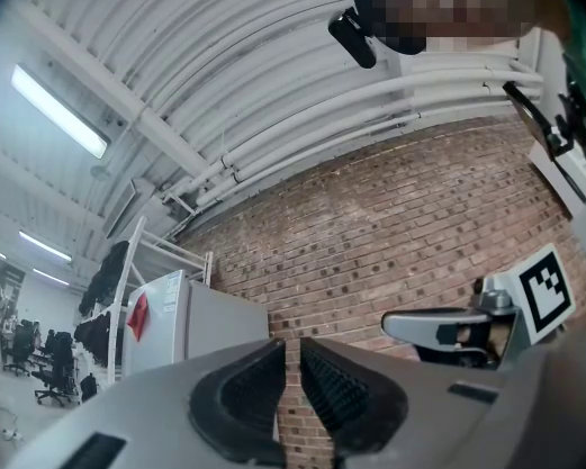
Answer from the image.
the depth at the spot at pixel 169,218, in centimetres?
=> 164.1 cm.
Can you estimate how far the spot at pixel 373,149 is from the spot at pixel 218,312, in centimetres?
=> 148.9 cm.
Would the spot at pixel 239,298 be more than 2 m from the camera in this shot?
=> No.
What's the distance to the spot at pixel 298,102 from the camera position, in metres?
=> 1.259 m.
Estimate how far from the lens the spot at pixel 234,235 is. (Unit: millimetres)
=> 1406 mm.
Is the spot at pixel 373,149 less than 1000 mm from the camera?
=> No.
